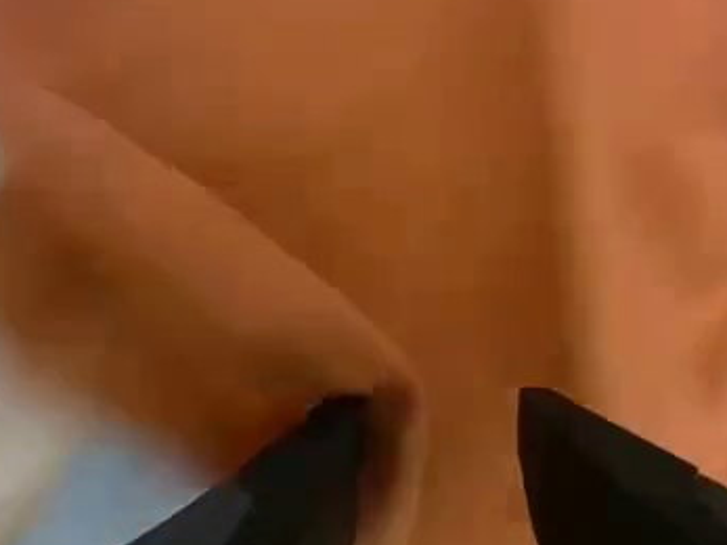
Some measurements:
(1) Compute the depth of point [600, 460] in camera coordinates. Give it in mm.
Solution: Close to 75 mm.
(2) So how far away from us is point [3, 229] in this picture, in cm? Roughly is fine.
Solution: The camera is 10 cm from point [3, 229].
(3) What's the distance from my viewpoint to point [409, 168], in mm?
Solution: Depth: 127 mm.
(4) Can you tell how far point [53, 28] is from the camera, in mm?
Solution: The camera is 101 mm from point [53, 28].
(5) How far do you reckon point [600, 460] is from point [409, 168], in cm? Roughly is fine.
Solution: About 7 cm.
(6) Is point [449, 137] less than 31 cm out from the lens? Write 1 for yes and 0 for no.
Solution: 1
